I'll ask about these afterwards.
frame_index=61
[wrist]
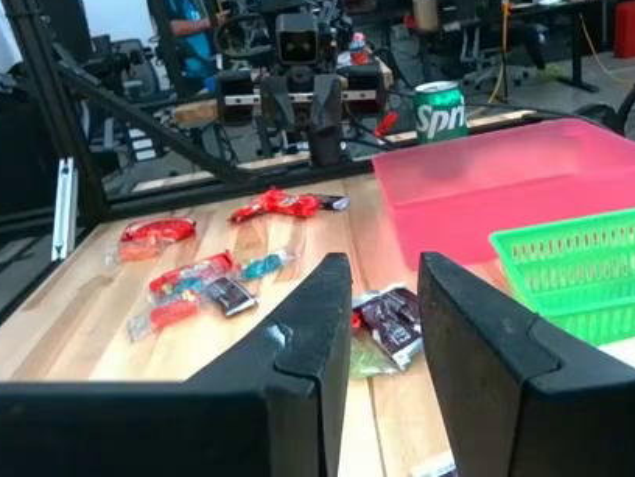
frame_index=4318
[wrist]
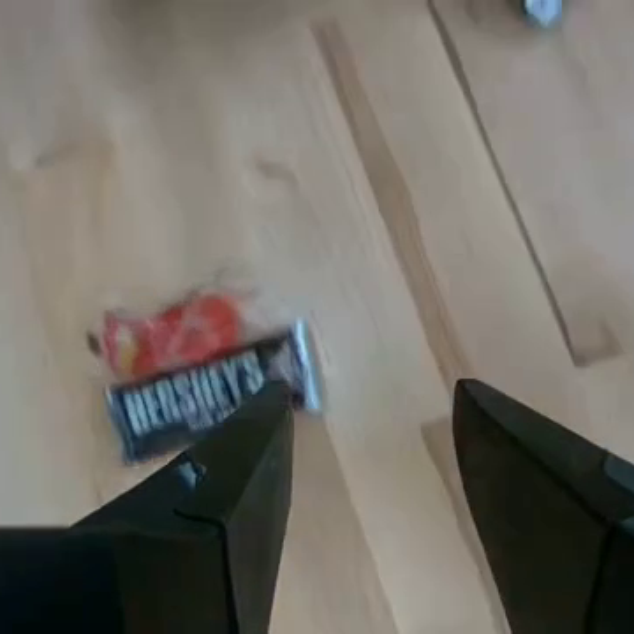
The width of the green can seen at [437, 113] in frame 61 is 6.2cm.
